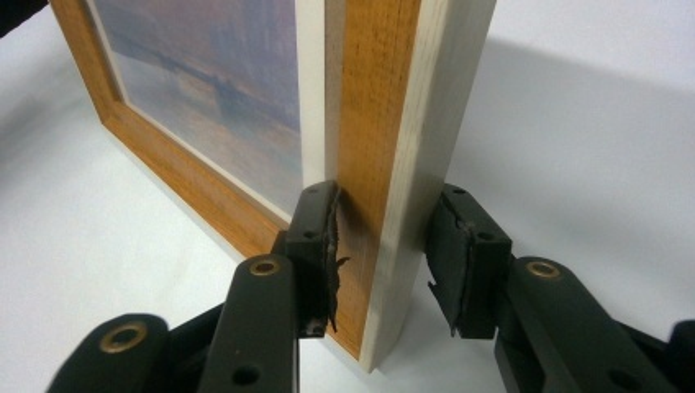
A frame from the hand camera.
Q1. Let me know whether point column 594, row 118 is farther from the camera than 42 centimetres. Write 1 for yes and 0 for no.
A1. 0

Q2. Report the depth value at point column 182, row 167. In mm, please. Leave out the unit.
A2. 206

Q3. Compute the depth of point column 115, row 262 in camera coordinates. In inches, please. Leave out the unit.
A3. 8.0

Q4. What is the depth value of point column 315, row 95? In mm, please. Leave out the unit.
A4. 91

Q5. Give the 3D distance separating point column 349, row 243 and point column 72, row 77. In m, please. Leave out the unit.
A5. 0.357

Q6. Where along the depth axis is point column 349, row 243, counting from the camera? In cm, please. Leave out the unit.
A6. 10.1

